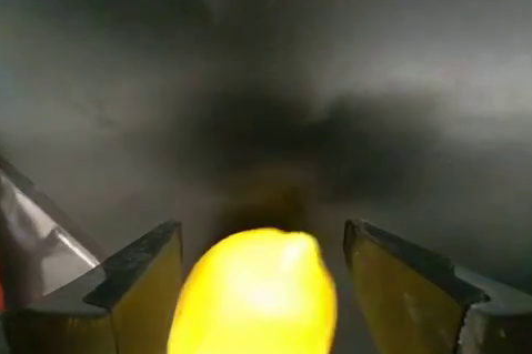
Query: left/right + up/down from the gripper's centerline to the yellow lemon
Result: left: 0.5 centimetres and down: 1.7 centimetres
